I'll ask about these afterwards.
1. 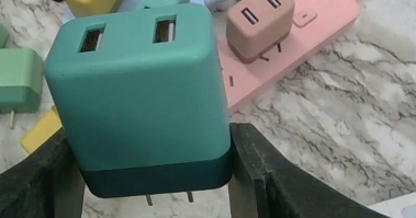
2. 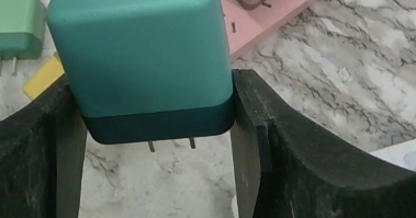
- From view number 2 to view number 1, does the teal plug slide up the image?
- no
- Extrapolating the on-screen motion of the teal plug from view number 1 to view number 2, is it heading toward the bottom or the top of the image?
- the top
